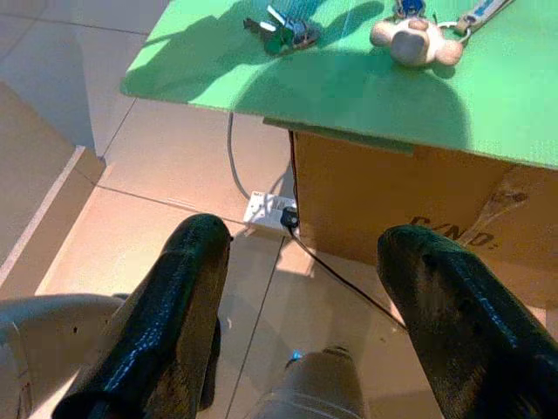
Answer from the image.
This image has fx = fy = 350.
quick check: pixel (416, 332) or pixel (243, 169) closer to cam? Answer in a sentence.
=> Looking at pixel (416, 332) and pixel (243, 169), what sits nearer the lens is pixel (416, 332).
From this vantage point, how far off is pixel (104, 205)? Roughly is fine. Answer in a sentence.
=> Pixel (104, 205) appears at a camera distance of 88 centimetres.
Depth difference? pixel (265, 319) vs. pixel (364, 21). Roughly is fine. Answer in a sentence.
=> The range offset of pixel (265, 319) beyond pixel (364, 21) is 47 centimetres.
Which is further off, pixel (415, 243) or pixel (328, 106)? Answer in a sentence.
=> When pixel (415, 243) and pixel (328, 106) are compared by camera distance, the farther is pixel (328, 106).
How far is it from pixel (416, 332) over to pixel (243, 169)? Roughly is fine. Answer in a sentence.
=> Between pixel (416, 332) and pixel (243, 169), the distance is 80 centimetres.
